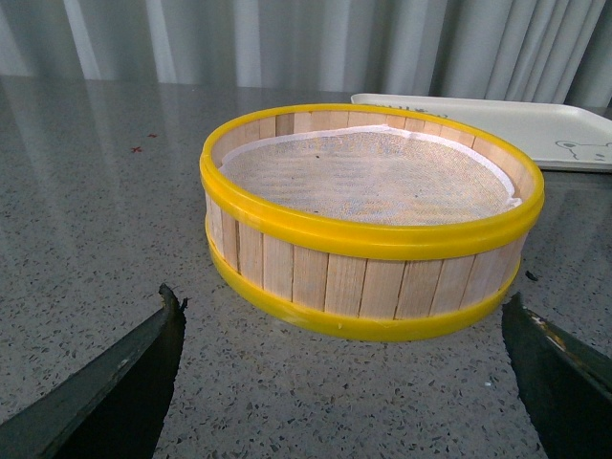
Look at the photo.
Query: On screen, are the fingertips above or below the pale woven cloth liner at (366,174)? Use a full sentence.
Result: In the photo, the fingertips are below the pale woven cloth liner at (366,174).
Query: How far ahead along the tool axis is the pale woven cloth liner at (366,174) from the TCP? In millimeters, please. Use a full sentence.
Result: The pale woven cloth liner at (366,174) lies ahead of the gripper tips, along the gripper axis, by 216 mm.
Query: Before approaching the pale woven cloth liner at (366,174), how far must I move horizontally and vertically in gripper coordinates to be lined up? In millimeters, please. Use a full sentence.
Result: The in-plane displacement from the gripper axis to the pale woven cloth liner at (366,174) amounts to 41 mm right and 43 mm down.
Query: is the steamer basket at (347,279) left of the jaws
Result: no
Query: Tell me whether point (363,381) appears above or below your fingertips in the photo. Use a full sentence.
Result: In the photo, point (363,381) is below the fingertips.
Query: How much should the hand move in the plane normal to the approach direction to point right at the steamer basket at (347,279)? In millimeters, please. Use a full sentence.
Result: To center the steamer basket at (347,279) on the tool axis, the gripper moves 11 mm right and 39 mm down.
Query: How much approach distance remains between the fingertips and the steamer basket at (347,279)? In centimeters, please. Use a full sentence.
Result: In the gripper's forward direction, the gap from the tips to the steamer basket at (347,279) measures 6.8 cm.
